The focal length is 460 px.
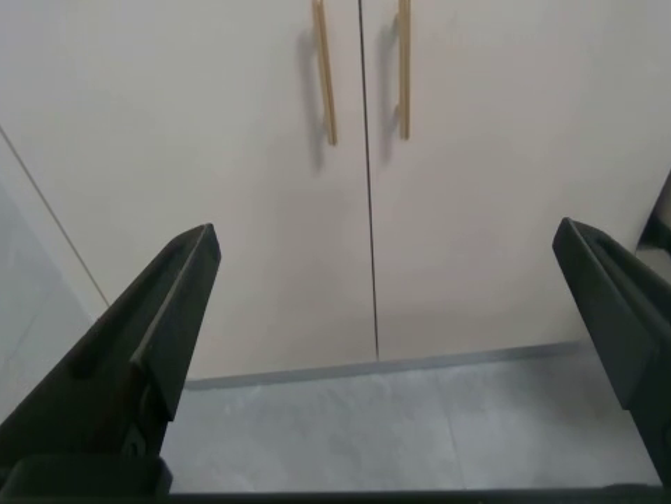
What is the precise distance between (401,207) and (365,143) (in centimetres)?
10.7

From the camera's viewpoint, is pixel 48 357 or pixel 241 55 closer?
pixel 241 55

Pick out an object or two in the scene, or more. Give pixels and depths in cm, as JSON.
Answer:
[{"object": "double cabinet doors", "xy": [362, 168], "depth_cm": 54.5}]

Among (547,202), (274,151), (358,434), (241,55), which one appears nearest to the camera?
(241,55)

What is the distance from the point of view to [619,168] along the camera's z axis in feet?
1.871

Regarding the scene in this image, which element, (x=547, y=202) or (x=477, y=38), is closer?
(x=477, y=38)

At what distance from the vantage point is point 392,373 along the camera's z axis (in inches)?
35.62

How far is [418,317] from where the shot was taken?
0.732 metres

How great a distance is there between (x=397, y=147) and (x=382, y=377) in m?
0.524

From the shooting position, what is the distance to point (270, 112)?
48.9 cm

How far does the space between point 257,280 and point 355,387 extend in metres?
0.359

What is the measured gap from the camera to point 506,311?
738 mm

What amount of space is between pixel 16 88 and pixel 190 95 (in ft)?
0.540

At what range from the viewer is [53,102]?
0.463 meters

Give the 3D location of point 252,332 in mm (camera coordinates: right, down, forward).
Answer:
(-131, 127, 720)

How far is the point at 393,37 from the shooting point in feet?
1.467

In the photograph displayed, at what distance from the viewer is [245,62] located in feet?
1.483

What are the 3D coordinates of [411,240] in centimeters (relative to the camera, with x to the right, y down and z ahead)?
(10.6, -1.6, 62.5)
